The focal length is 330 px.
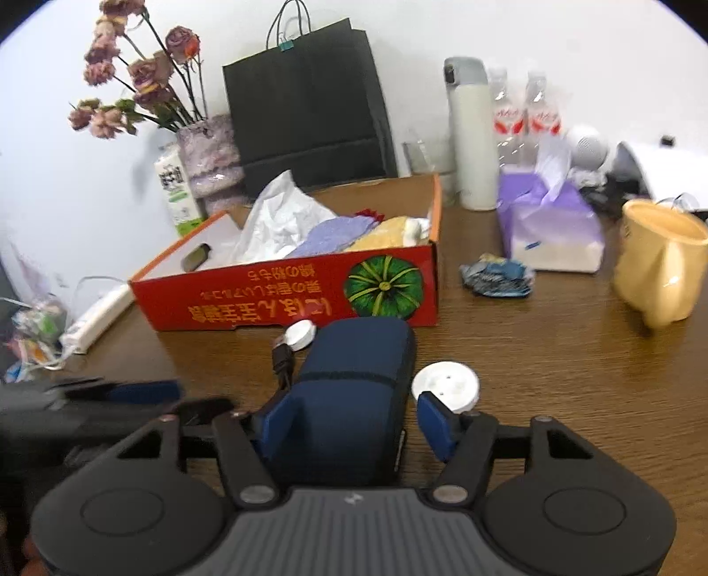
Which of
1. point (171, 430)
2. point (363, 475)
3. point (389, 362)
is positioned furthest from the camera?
point (389, 362)

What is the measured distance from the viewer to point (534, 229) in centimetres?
26.4

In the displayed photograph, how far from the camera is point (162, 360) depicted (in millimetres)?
294

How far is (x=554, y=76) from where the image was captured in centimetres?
37.3

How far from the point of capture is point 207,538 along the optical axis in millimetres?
40

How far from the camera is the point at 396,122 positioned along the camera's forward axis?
511 millimetres

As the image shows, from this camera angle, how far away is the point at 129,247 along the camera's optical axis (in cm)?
86.4

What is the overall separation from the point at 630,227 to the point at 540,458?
9.81 inches

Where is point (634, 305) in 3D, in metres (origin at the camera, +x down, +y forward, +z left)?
(-0.012, 0.208, -0.240)

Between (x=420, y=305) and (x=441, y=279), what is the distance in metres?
0.077

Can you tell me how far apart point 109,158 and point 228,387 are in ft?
3.068

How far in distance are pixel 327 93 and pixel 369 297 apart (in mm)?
369

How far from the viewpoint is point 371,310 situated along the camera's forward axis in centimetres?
25.3

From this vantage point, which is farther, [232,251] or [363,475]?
[232,251]

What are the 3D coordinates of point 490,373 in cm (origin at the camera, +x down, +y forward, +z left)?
(3.6, 20.2, -8.8)

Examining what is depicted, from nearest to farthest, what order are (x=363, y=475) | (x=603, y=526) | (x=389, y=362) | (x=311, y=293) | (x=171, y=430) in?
(x=603, y=526) < (x=171, y=430) < (x=363, y=475) < (x=389, y=362) < (x=311, y=293)

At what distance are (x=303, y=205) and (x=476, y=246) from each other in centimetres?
22.5

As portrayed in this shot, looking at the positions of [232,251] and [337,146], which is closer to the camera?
[232,251]

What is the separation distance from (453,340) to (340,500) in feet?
0.642

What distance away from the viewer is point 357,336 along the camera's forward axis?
21.4cm

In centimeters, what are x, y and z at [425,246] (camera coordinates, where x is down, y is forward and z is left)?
(-4.8, 21.2, -4.6)

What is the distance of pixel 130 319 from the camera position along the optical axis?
1.311ft

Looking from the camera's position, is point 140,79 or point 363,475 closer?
point 363,475
